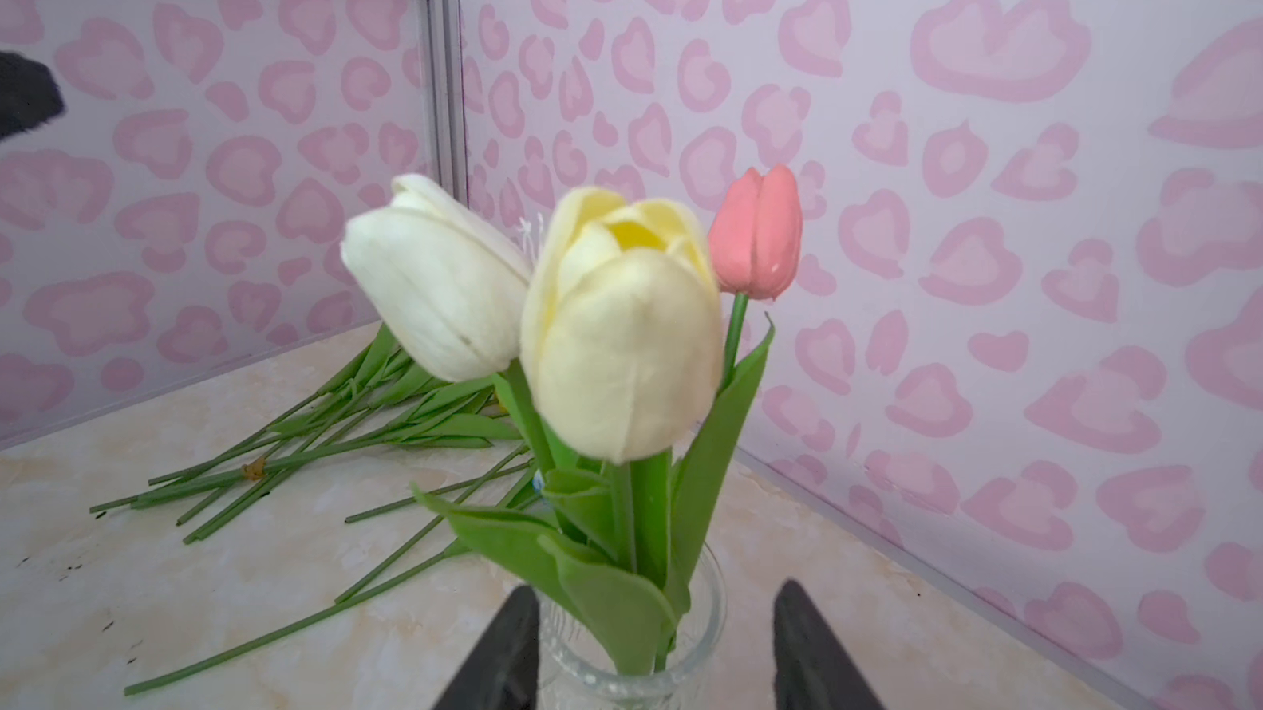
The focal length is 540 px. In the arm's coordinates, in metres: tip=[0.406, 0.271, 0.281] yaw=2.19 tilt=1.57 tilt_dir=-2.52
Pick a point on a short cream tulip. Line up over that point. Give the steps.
Short cream tulip: at (623, 306)
Where the gripper would land: below the image
Gap right in the image ~ -0.009 m
Gap up in the image ~ 0.005 m
Image right, in the arm's axes = (cos(yaw), sin(yaw)) = (cos(2.19), sin(2.19)) = (-0.580, 0.814)
Image up, in the arm's axes = (-sin(yaw), cos(yaw)) = (-0.814, -0.580)
Move = gap right * image right + gap up * image up = -0.009 * (-0.580, 0.814) + 0.005 * (-0.814, -0.580) = (0.001, -0.010) m
New position = tip + move = (0.406, 0.271) + (0.001, -0.010) = (0.407, 0.261) m
Length of the move = sqrt(0.001**2 + (-0.010)**2) = 0.010 m
Lined up to begin with (within 0.02 m)? 0.010 < 0.02, so yes
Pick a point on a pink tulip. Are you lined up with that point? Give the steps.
Pink tulip: at (756, 226)
Where the gripper would land: below the image
Gap right in the image ~ 0.035 m
Gap up in the image ~ 0.113 m
Image right, in the arm's axes = (cos(yaw), sin(yaw)) = (cos(2.19), sin(2.19)) = (-0.580, 0.814)
Image up, in the arm's axes = (-sin(yaw), cos(yaw)) = (-0.814, -0.580)
Move = gap right * image right + gap up * image up = 0.035 * (-0.580, 0.814) + 0.113 * (-0.814, -0.580) = (-0.112, -0.037) m
New position = tip + move = (0.406, 0.271) + (-0.112, -0.037) = (0.294, 0.234) m
Length of the move = sqrt((-0.112)**2 + (-0.037)**2) = 0.118 m
Lined up (within 0.02 m)? 0.118 >= 0.02, so no
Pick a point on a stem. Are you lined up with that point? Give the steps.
Stem: at (363, 598)
Where the gripper would land: below the image
Gap right in the image ~ -0.171 m
Gap up in the image ~ 0.187 m
Image right, in the arm's axes = (cos(yaw), sin(yaw)) = (cos(2.19), sin(2.19)) = (-0.580, 0.814)
Image up, in the arm's axes = (-sin(yaw), cos(yaw)) = (-0.814, -0.580)
Move = gap right * image right + gap up * image up = -0.171 * (-0.580, 0.814) + 0.187 * (-0.814, -0.580) = (-0.053, -0.248) m
New position = tip + move = (0.406, 0.271) + (-0.053, -0.248) = (0.353, 0.023) m
Length of the move = sqrt((-0.053)**2 + (-0.248)**2) = 0.254 m
Lined up (within 0.02 m)? 0.254 >= 0.02, so no
